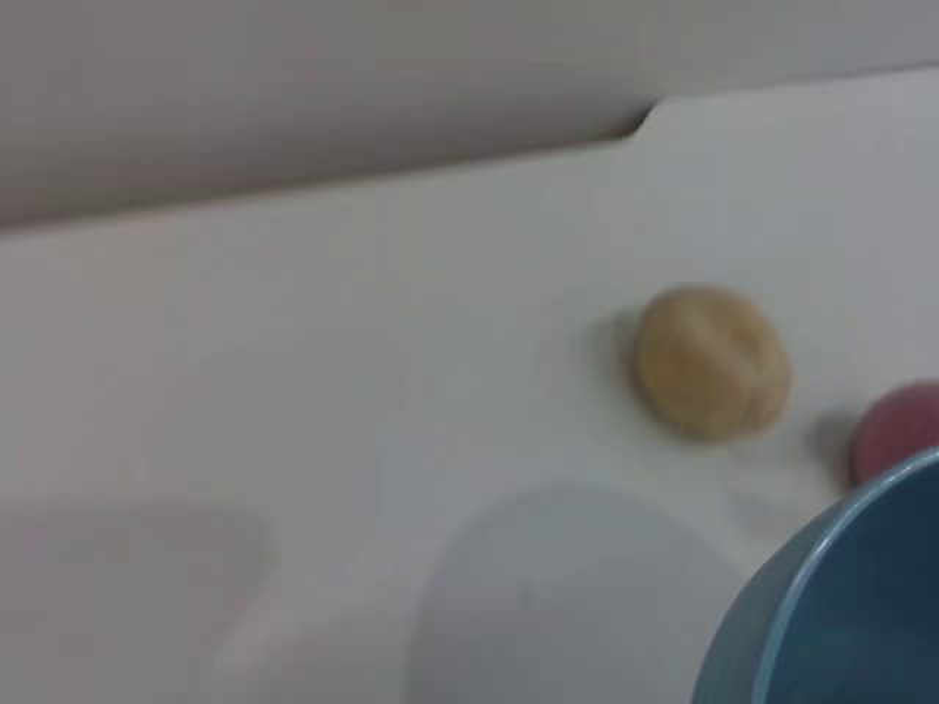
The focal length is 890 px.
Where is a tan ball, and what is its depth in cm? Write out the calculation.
Pixel: (712, 367)
Edge pixels: (633, 362), (788, 362)
Span in pixels = 788 - 633 = 155 px
Physical span ≈ 6.2 cm
Distance = focal length * physical span / span in pixels = 890 * 6.2 / 155 = 35.6 cm
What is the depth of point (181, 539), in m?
0.276
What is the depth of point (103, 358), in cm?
30.2
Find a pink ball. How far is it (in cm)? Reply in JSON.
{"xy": [898, 429], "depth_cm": 37.1}
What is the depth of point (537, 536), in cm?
32.0
